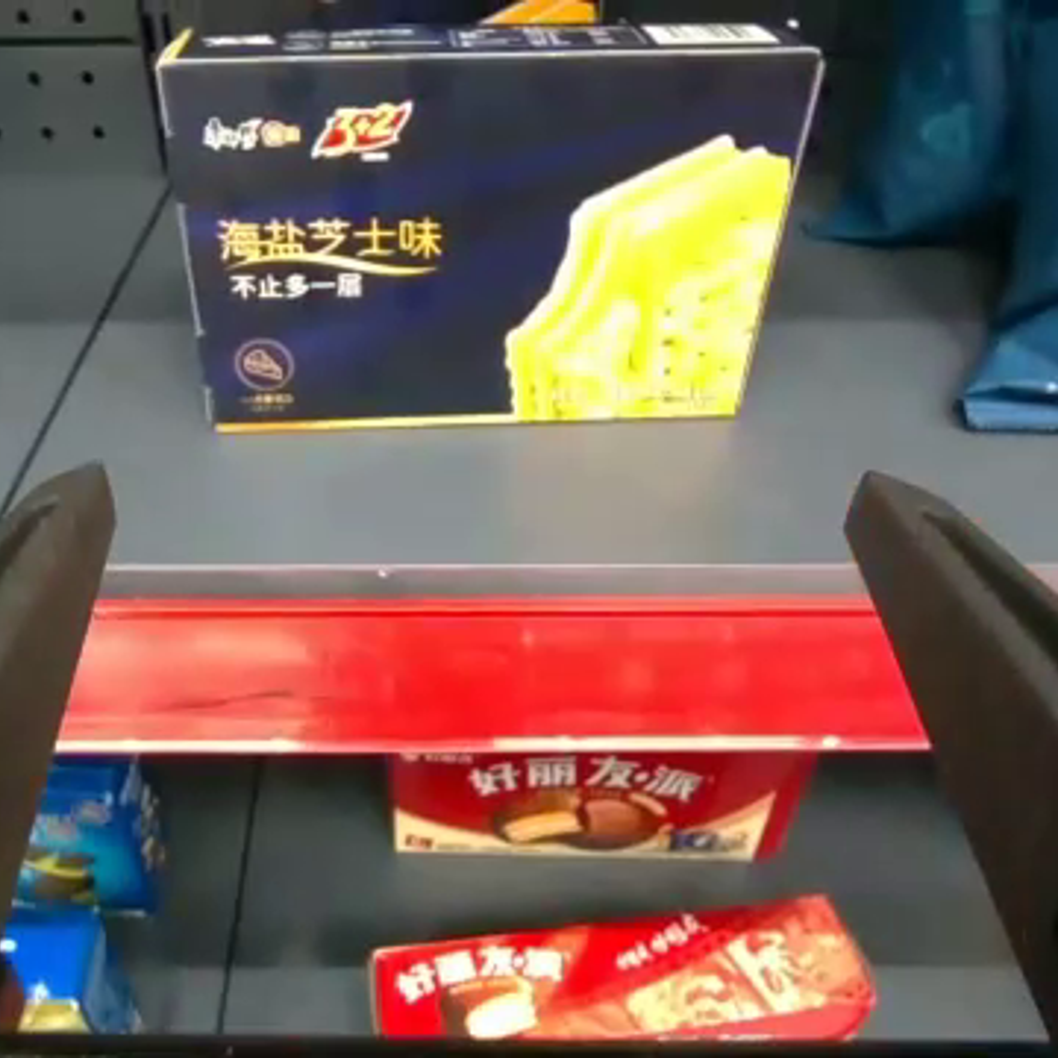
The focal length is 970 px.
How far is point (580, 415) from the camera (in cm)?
30.3
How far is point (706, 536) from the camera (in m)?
0.259
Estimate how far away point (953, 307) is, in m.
0.363
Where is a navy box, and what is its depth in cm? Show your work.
Position in the image: (483, 218)
Edge pixels: (179, 227), (790, 210)
Size in the image = sqrt((790 - 179)^2 + (227 - 210)^2) = 611 px
True size: about 17.9 cm
Depth = focal length * true size / size in the image = 970 * 17.9 / 611 = 28.4 cm
